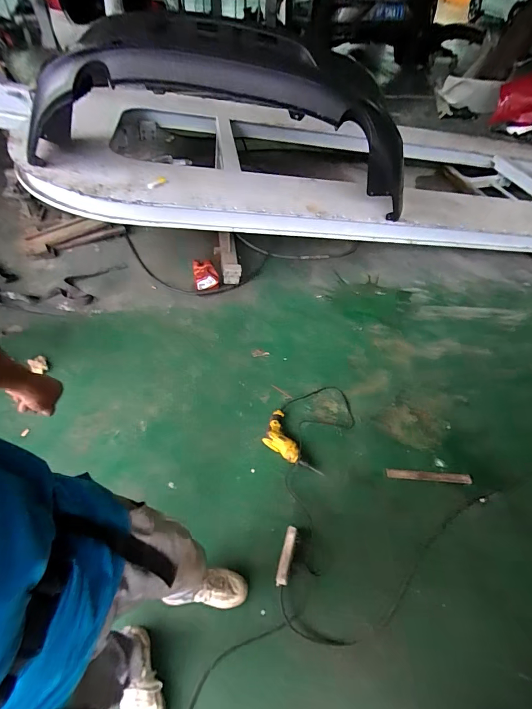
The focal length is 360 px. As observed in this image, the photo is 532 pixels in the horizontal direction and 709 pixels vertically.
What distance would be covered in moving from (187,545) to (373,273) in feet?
7.059

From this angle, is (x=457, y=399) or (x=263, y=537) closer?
(x=263, y=537)

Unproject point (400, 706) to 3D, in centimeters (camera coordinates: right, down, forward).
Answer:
(37.8, 99.0, 100.3)

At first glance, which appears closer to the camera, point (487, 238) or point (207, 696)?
point (207, 696)

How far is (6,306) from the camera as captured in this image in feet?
7.010

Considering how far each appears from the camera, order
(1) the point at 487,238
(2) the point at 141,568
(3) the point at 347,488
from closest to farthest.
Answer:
1. (2) the point at 141,568
2. (3) the point at 347,488
3. (1) the point at 487,238

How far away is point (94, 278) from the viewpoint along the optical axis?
2.446 metres

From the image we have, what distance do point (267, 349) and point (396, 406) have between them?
69.4 centimetres

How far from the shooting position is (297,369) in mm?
1791

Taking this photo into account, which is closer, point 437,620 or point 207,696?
point 207,696

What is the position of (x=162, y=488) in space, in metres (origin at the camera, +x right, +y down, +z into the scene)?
(-0.399, 0.519, 1.376)

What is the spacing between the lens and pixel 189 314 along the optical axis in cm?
206.8

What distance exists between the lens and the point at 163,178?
199.9 centimetres

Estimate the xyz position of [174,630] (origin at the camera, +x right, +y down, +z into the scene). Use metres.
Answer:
(-0.277, 0.835, 1.079)

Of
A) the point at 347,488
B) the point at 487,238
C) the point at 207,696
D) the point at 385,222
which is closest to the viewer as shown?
the point at 207,696

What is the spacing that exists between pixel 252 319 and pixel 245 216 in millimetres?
566

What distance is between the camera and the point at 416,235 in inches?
83.06

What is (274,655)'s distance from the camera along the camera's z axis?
1.073m

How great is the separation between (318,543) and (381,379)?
35.85 inches

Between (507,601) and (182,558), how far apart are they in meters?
1.214

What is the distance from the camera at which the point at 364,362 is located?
190.0 cm

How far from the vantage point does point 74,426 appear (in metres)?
1.530

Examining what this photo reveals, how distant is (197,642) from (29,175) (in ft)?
7.541
